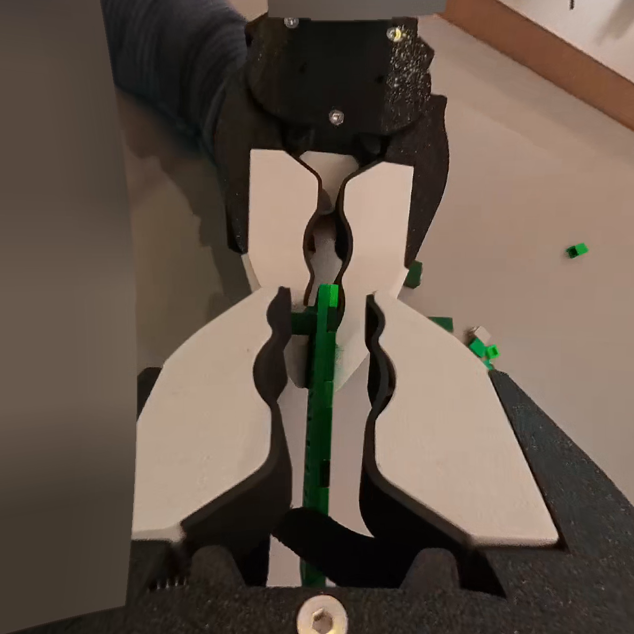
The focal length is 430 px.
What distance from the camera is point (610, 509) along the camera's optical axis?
65mm

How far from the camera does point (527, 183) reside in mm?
321

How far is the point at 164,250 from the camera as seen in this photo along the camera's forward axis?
24.9 centimetres

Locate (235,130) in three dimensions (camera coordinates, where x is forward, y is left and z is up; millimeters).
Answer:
(167, 31, 71)

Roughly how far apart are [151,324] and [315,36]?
0.524 ft

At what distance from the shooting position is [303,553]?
0.411 feet

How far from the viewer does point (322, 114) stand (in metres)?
0.17

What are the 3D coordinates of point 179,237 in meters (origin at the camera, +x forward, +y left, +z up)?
(0.253, 0.080, 0.046)

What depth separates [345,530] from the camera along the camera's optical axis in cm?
12.7

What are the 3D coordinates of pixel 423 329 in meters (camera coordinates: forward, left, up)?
(0.107, -0.026, -0.003)

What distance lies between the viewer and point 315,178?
16.6cm

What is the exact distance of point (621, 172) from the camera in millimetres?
345

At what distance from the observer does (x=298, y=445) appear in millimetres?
238
